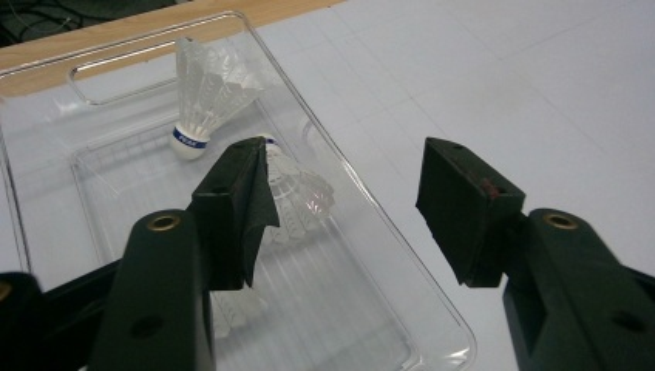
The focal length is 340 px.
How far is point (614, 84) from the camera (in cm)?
34.7
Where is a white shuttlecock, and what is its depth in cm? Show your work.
Pixel: (220, 84)
Edges: (179, 98), (250, 103)
Size in the image = sqrt((250 - 179)**2 + (103 - 98)**2) = 71 px
Physical size ~ 4.6 cm
Depth = focal length * physical size / size in the image = 340 * 4.6 / 71 = 22.0 cm
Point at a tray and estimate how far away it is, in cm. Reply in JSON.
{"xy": [357, 313], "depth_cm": 21.6}
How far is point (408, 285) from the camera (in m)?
0.23
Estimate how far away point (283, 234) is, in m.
0.23
